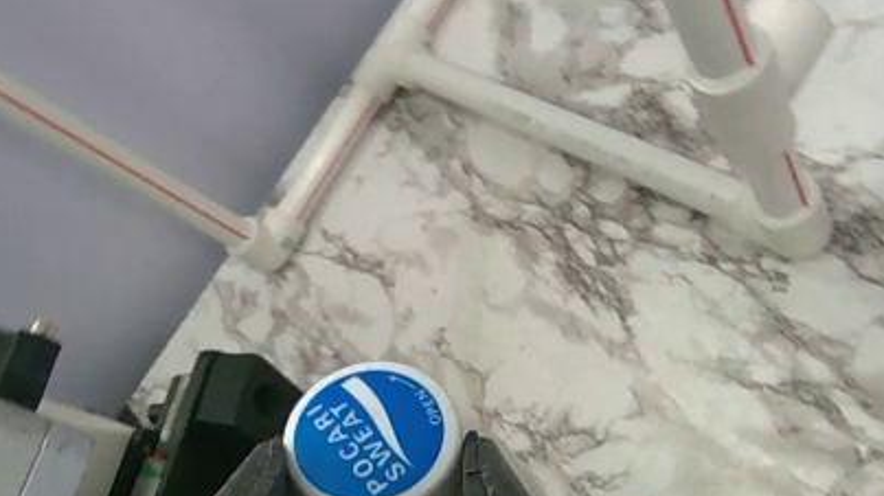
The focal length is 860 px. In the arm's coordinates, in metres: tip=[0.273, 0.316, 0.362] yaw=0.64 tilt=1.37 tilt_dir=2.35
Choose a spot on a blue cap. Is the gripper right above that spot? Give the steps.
Blue cap: pixel (371, 440)
Going straight down, the gripper lands at: (385, 461)
Gap right in the image ≈ 0.007 m
Gap up in the image ≈ -0.001 m
Image right, in the arm's axes = (cos(yaw), sin(yaw)) = (cos(0.64), sin(0.64)) = (0.802, 0.597)
Image up, in the arm's axes = (-sin(yaw), cos(yaw)) = (-0.597, 0.802)
Move = gap right * image right + gap up * image up = 0.007 * (0.802, 0.597) + (-0.001) * (-0.597, 0.802) = (0.006, 0.003) m
Target = tip + move = (0.273, 0.316) + (0.006, 0.003) = (0.279, 0.319) m
Distance to move = sqrt(0.006^2 + 0.003^2) = 0.007 m
Lined up (within 0.02 m)? 0.007 < 0.02, so yes
